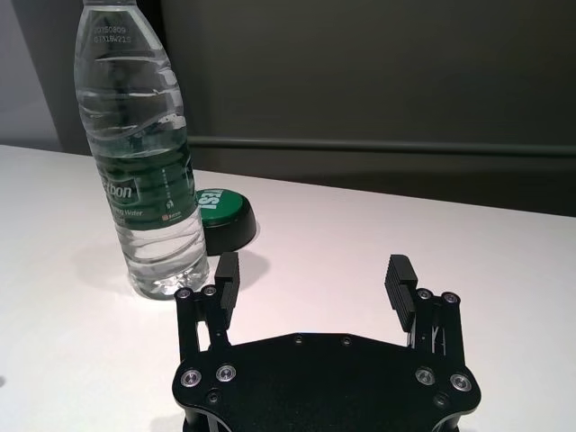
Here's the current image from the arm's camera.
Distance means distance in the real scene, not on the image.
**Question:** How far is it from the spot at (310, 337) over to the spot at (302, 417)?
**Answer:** roughly 1.0 inches

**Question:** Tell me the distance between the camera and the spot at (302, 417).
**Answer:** roughly 3.5 inches

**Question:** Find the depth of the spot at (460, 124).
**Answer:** roughly 31.8 inches

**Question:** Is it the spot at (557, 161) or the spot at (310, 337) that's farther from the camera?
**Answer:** the spot at (557, 161)

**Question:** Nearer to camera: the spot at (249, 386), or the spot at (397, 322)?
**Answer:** the spot at (249, 386)

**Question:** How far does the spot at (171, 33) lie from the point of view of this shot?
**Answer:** roughly 32.2 inches

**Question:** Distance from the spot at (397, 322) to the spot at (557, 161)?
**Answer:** roughly 30.9 inches

